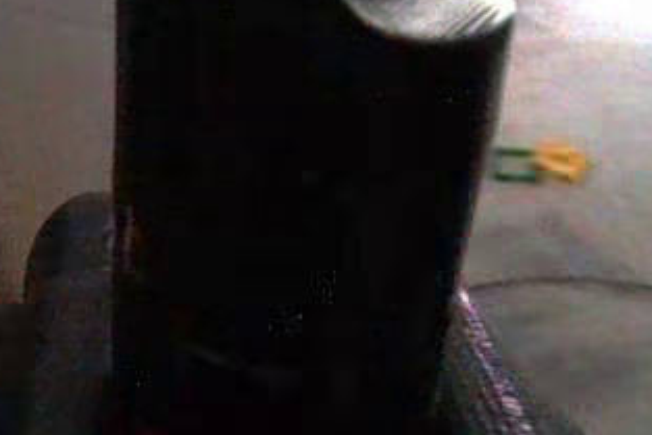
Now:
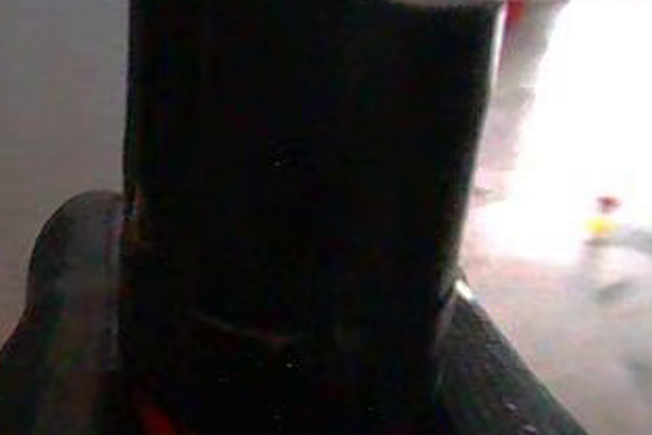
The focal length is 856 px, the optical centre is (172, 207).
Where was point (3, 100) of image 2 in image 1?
out of view
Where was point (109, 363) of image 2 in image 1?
on the gripper
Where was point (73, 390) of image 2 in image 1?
on the gripper
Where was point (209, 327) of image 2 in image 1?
on the gripper
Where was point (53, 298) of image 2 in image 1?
on the gripper
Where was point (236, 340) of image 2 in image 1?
on the gripper
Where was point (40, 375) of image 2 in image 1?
on the gripper
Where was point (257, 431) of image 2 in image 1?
on the gripper
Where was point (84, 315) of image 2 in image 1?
on the gripper
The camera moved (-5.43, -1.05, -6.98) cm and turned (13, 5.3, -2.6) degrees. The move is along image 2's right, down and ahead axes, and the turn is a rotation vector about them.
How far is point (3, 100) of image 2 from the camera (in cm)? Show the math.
Same point in image 1: out of view, so can't triangulate
Estimated depth: about 71.8 cm
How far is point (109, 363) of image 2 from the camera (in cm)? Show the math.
Same point in image 1: it moves with the camera, so can't triangulate
Estimated depth: about 6.8 cm
